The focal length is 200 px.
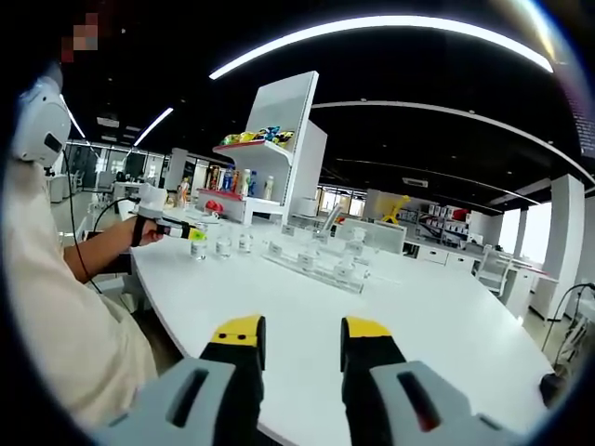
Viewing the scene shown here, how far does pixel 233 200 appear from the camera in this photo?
3.810ft

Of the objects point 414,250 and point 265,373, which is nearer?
point 265,373

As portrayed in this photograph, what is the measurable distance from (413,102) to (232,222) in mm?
2877

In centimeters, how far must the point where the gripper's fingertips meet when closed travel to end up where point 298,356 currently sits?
15.0

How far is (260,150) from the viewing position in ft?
4.11

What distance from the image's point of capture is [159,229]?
0.36 m

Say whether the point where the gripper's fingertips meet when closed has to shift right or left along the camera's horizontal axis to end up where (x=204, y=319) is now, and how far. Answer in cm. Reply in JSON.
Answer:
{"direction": "left", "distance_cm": 16.2}

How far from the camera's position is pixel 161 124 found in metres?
4.01

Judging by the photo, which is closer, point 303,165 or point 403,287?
point 403,287

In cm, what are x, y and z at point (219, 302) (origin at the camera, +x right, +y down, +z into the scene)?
(-15.0, 13.9, 30.2)

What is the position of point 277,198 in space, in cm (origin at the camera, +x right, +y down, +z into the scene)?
(-20.2, -18.2, 141.1)

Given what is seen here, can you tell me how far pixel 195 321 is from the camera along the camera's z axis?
0.747 feet

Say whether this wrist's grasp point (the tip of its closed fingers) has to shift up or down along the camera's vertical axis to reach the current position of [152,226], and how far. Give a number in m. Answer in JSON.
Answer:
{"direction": "up", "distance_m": 0.049}

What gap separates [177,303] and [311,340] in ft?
0.74

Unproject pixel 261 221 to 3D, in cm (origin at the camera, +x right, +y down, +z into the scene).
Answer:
(-32.8, -1.3, 145.4)

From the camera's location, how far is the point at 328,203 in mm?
5397

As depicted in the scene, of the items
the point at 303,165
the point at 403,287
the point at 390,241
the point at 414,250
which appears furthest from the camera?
the point at 303,165

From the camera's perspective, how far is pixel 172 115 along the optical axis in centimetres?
359.5

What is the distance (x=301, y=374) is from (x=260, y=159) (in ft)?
4.84

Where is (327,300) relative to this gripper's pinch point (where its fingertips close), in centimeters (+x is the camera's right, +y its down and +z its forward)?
(3.7, 11.3, 27.8)

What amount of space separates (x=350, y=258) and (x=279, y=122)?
137.5 cm

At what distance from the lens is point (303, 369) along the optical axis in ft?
0.63

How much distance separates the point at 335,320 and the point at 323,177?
17.229 feet

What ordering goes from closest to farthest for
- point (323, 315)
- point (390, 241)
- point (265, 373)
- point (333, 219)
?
point (265, 373) → point (323, 315) → point (390, 241) → point (333, 219)

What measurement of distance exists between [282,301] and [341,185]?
5185 mm

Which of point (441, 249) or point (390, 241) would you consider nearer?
point (390, 241)

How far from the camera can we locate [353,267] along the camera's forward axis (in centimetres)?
49.4
